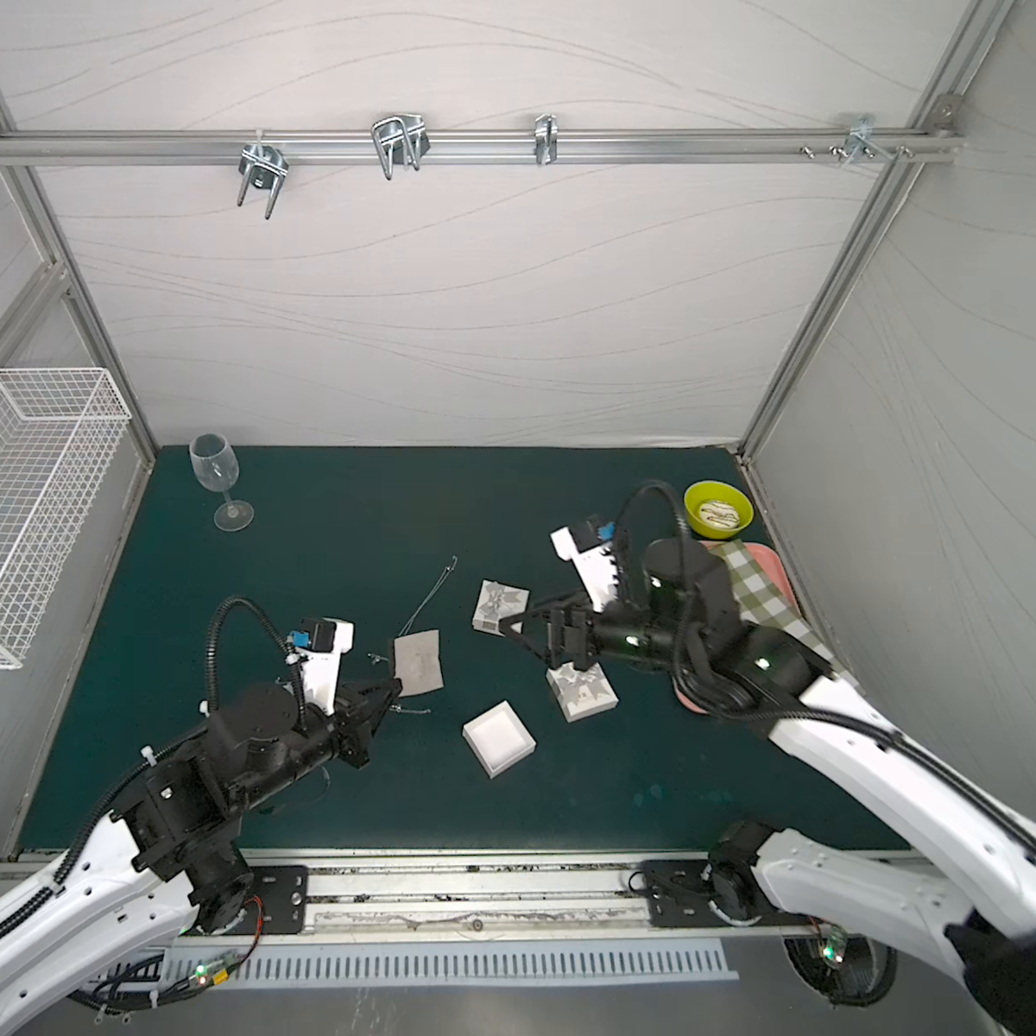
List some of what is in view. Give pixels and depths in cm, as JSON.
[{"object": "silver chain necklace", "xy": [417, 613], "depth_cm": 101.2}, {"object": "green bowl", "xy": [715, 510], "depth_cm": 110.7}, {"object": "clear wine glass", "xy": [213, 457], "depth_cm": 98.8}]
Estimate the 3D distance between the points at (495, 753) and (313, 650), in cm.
37.3
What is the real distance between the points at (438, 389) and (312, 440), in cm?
28.2
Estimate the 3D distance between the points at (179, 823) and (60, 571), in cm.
30.7
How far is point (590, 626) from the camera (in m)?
0.624
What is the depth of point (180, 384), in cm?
114.6
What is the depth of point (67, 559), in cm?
69.1
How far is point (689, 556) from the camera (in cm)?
55.7
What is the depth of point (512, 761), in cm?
84.6
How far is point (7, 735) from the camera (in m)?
0.843
